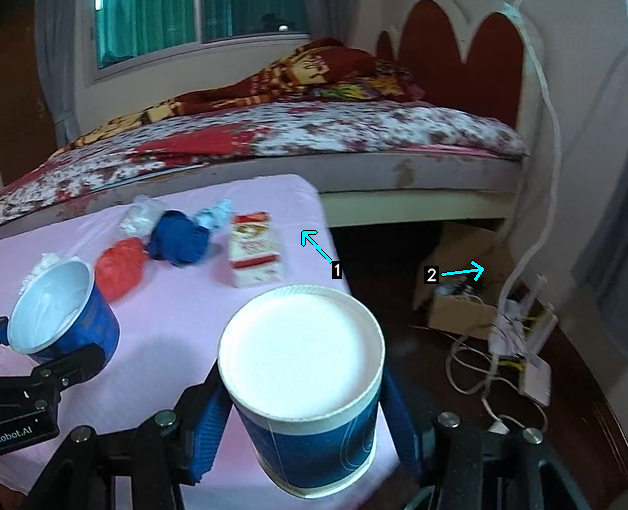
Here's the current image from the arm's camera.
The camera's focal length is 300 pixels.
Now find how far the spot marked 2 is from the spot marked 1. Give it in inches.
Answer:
31.3 in
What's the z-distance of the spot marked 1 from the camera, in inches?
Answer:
16.2 in
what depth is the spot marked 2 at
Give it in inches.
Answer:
36.6 in
